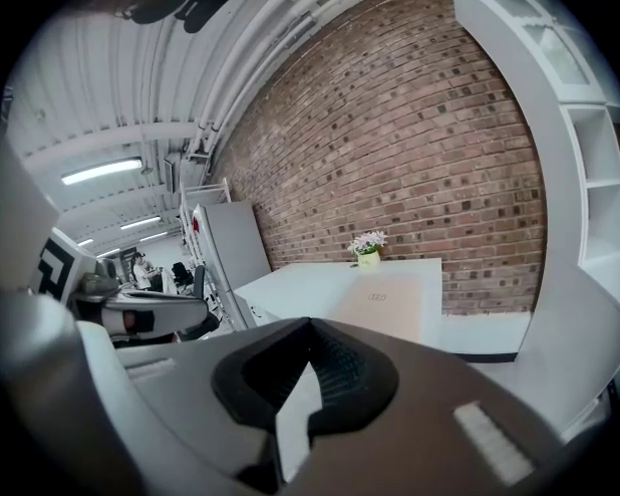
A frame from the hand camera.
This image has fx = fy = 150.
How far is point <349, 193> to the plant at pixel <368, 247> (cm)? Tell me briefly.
About 35.8cm.
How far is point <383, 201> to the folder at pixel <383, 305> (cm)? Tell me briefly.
About 59.7cm.
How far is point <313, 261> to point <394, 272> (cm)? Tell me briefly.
About 70.3cm.
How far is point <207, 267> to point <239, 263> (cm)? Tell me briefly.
About 48.9cm.
